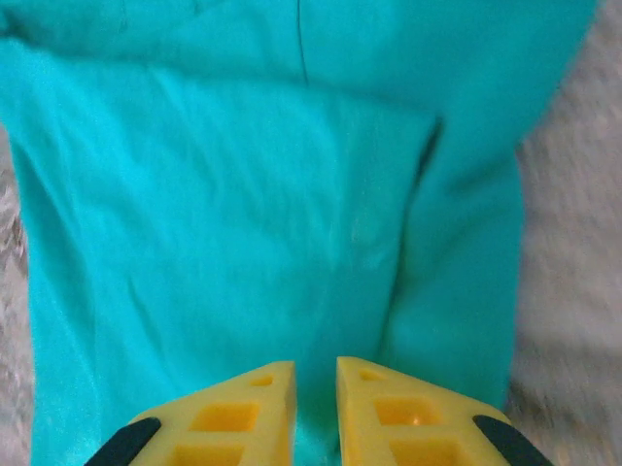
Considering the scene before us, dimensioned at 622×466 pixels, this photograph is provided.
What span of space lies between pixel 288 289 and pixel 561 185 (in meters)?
0.072

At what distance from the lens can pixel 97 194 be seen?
0.493 ft

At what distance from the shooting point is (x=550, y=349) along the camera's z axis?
8.1cm

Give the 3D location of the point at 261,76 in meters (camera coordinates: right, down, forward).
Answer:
(-0.015, -0.046, 0.111)

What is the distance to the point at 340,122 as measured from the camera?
9.7cm

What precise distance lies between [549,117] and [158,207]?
4.66 inches

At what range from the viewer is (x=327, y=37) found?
0.329 feet

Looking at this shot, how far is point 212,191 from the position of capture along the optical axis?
4.76 inches

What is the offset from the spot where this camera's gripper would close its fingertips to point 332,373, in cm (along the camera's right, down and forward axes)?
(0.5, 0.3, 1.0)

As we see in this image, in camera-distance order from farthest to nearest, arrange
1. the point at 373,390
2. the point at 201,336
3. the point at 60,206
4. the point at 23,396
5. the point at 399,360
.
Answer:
the point at 23,396 → the point at 60,206 → the point at 201,336 → the point at 399,360 → the point at 373,390

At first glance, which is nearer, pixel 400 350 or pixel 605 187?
pixel 605 187

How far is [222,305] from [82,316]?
8.2cm

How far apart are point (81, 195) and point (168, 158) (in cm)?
5.4

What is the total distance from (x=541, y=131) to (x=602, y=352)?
4.7 cm

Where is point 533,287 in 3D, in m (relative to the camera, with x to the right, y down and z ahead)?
(0.048, 0.012, 0.082)

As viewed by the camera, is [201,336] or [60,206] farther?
[60,206]

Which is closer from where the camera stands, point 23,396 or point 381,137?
point 381,137

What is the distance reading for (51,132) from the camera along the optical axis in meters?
0.164

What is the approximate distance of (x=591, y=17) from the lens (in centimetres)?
7.1

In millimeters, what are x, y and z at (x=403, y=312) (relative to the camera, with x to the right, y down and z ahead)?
(23, 20, 94)

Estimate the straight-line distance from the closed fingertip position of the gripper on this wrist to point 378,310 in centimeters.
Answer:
2.3

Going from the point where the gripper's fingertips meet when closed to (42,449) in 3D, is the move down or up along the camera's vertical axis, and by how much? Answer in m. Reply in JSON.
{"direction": "down", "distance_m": 0.075}

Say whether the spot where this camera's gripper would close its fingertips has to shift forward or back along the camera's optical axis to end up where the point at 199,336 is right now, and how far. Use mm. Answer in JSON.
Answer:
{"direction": "forward", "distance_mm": 35}

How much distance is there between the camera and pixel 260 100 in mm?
109

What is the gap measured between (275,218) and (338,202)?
0.069 feet

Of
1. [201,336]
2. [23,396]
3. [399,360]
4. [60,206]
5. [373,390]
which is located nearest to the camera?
[373,390]

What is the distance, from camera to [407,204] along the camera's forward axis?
0.090 m
